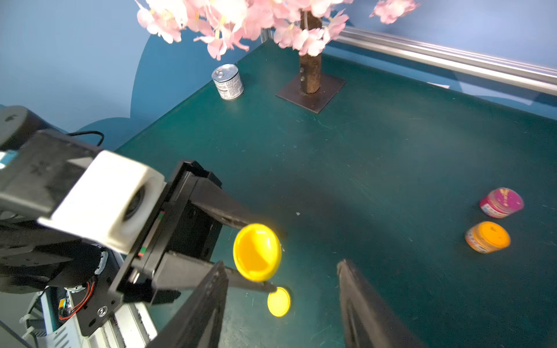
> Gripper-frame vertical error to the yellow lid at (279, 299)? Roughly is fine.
Down by 0.21m
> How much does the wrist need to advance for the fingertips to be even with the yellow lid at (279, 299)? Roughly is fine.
0.11m
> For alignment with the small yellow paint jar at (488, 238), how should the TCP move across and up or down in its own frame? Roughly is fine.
Right by 0.29m, then down by 0.12m
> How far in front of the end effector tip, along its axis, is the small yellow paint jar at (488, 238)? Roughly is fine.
0.14m
